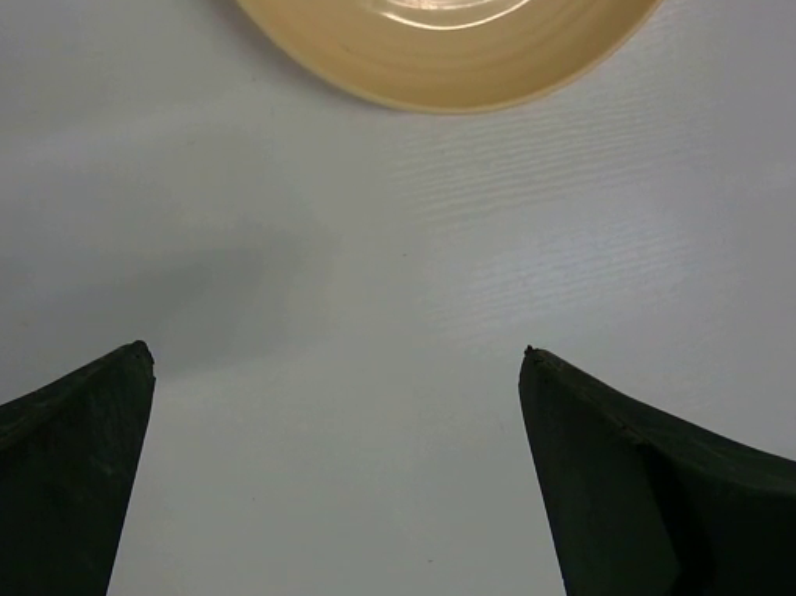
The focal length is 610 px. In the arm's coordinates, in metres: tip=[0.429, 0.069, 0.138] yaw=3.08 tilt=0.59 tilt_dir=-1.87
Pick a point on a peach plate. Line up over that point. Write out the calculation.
Peach plate: at (426, 11)
Spot straight below the gripper: (307, 248)
Error right in the image ≈ 0.049 m
Error up in the image ≈ 0.094 m
Image right, in the arm's axes = (cos(yaw), sin(yaw)) = (cos(3.08), sin(3.08)) = (-0.998, 0.062)
Image up, in the arm's axes = (-sin(yaw), cos(yaw)) = (-0.062, -0.998)
Move = error right · image right + error up · image up = 0.049 · (-0.998, 0.062) + 0.094 · (-0.062, -0.998) = (-0.055, -0.091) m
Goal = tip + move = (0.429, 0.069) + (-0.055, -0.091) = (0.374, -0.022) m
Distance to move = √((-0.055)² + (-0.091)²) = 0.106 m
Already lined up (within 0.02 m)? 0.106 ≥ 0.02, so no
